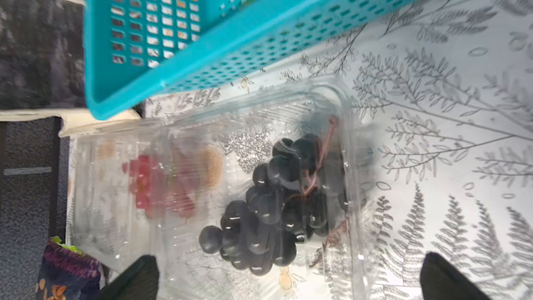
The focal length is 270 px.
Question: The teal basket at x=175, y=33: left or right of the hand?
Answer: left

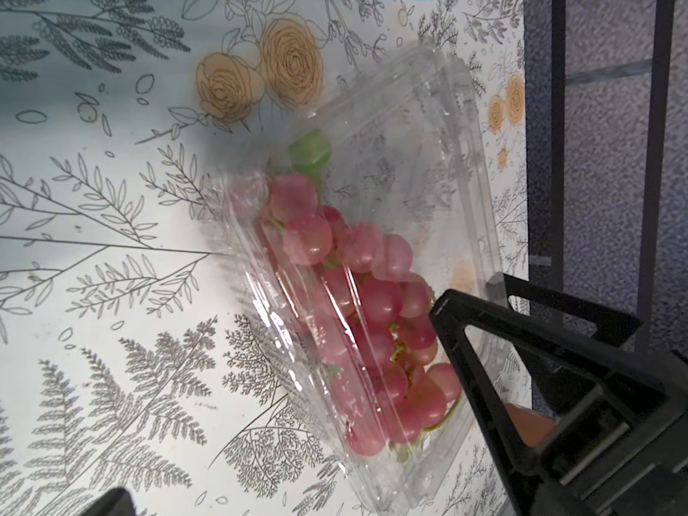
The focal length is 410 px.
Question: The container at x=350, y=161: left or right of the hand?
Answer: right

